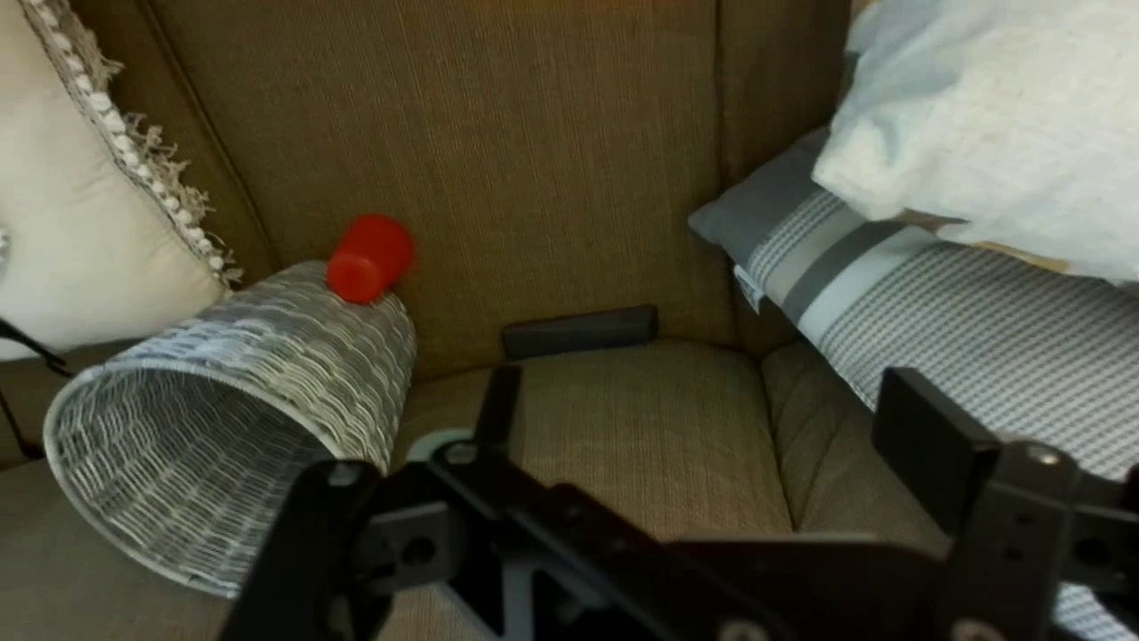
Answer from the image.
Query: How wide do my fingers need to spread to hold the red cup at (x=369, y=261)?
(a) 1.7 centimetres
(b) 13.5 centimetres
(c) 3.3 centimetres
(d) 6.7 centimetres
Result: d
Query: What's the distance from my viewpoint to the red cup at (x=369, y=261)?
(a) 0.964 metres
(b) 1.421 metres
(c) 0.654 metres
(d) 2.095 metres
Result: c
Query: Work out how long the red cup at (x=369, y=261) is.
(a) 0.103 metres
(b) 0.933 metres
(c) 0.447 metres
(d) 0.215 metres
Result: a
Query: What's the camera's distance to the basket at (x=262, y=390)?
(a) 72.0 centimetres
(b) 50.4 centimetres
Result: b
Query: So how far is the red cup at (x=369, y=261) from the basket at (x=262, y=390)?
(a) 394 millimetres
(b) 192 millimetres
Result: b
